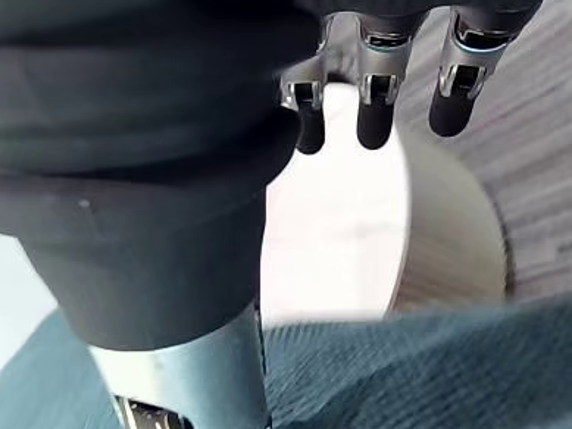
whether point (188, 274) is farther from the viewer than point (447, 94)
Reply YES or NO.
NO
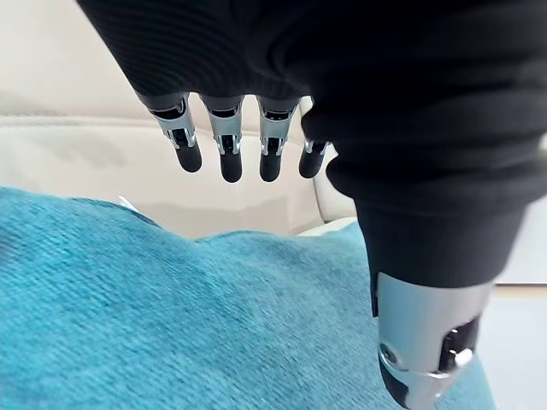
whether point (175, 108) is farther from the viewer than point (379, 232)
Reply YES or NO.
YES
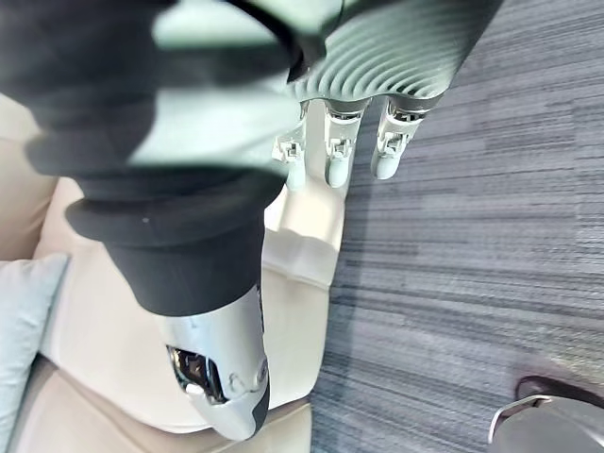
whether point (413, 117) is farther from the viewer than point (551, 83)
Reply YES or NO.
NO
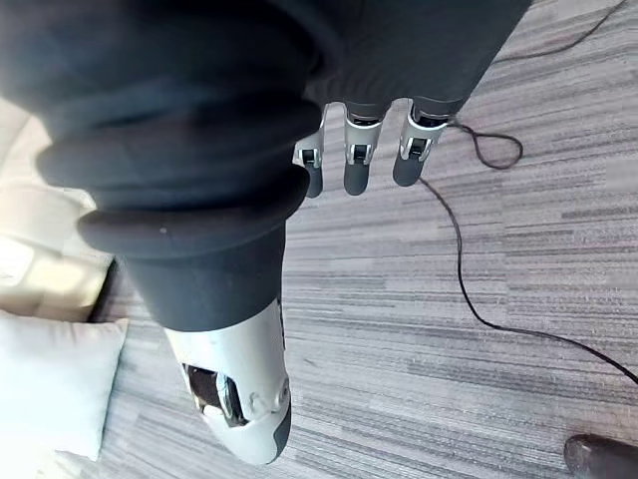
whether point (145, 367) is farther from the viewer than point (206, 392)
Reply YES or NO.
YES
